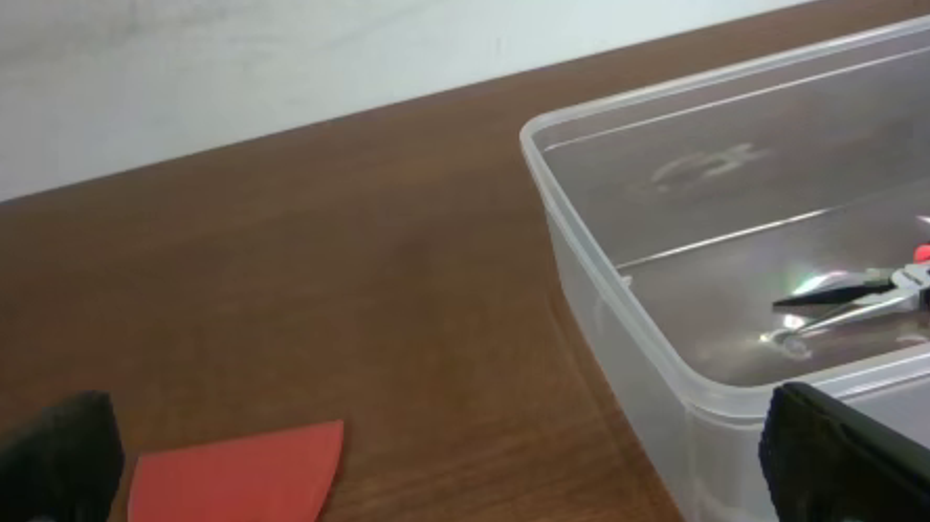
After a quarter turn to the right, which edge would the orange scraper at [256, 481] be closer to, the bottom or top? top
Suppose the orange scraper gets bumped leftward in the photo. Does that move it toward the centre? no
